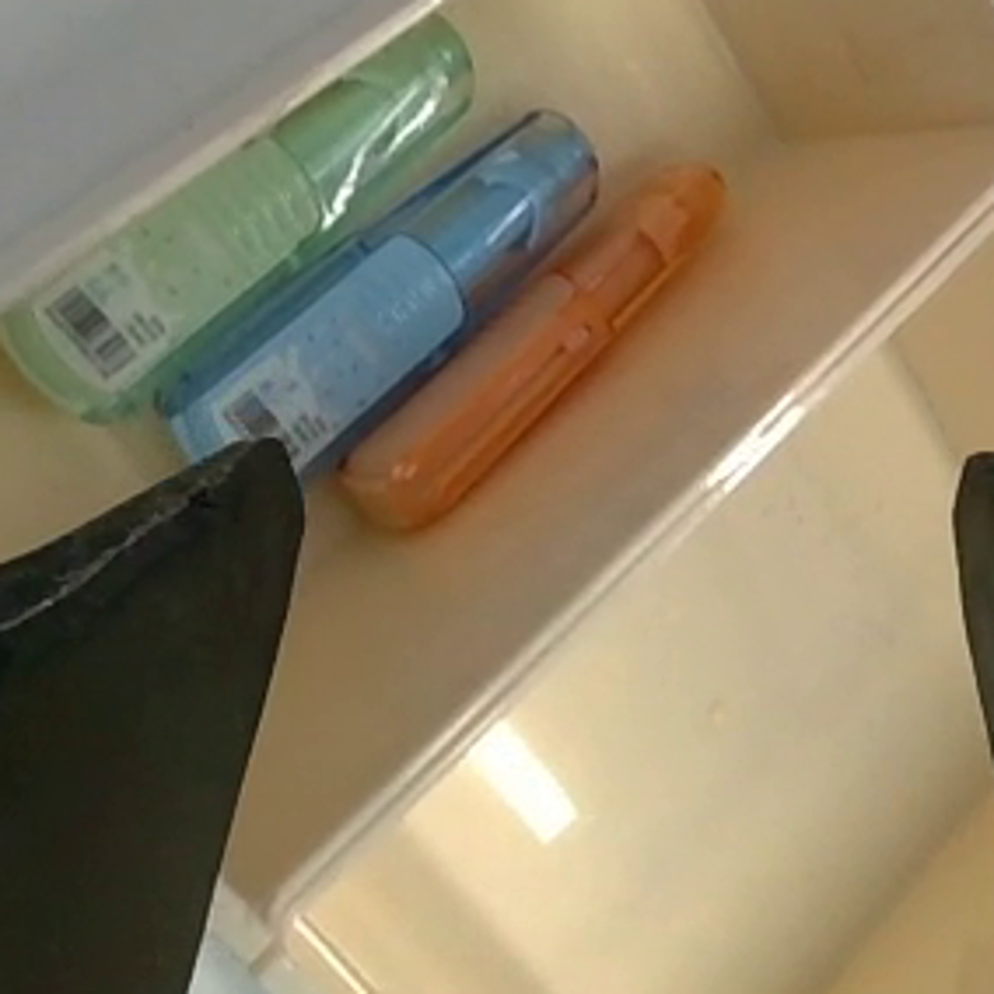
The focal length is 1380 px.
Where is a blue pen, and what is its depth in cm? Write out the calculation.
Location: (313, 365)
Edge pixels: (342, 250), (447, 358)
Apparent size = √((447 − 342)² + (358 − 250)²) = 151 px
Physical size ≈ 2.4 cm
Distance from the camera = focal length × physical size ÷ apparent size = 1380 × 2.4 ÷ 151 = 21.9 cm
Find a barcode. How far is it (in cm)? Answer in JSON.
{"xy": [78, 313], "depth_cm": 19.2}
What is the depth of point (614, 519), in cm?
18.7
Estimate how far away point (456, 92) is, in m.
0.23
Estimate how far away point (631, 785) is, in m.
0.26
